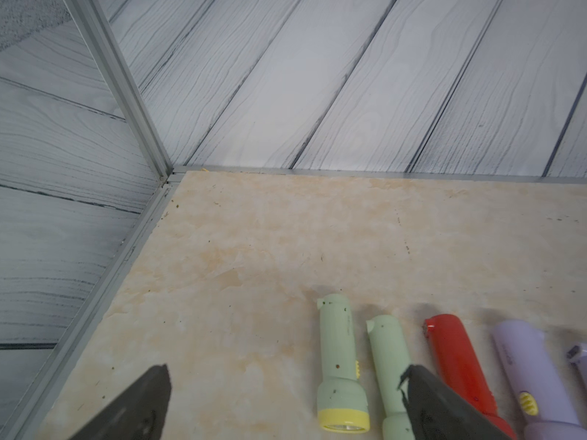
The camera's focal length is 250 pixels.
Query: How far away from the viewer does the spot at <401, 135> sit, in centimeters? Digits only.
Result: 43.3
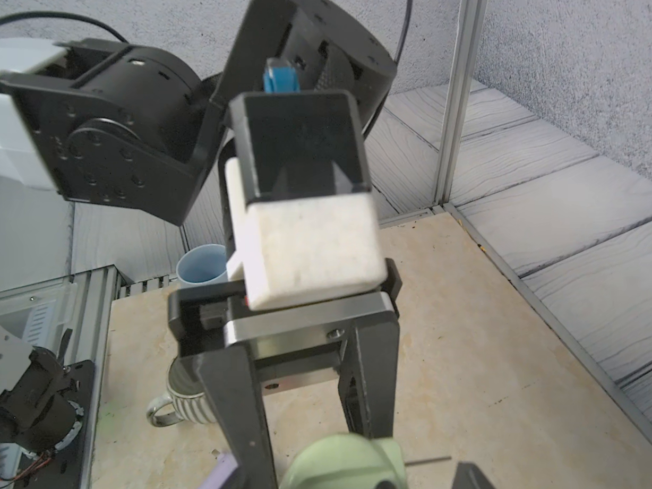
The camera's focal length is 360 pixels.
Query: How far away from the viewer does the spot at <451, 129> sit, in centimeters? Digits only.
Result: 71.7
